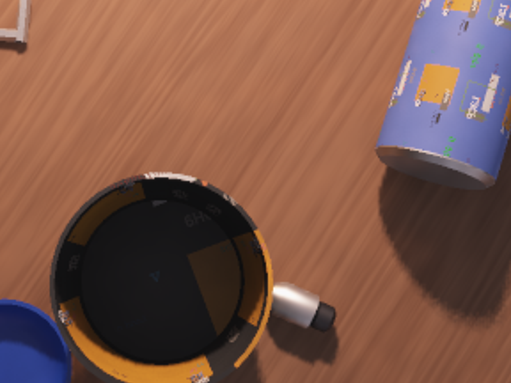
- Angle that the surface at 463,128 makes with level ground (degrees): 1
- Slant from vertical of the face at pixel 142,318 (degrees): 90
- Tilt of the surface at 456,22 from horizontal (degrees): 33
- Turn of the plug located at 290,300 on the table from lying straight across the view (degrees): 23
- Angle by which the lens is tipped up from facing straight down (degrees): 7
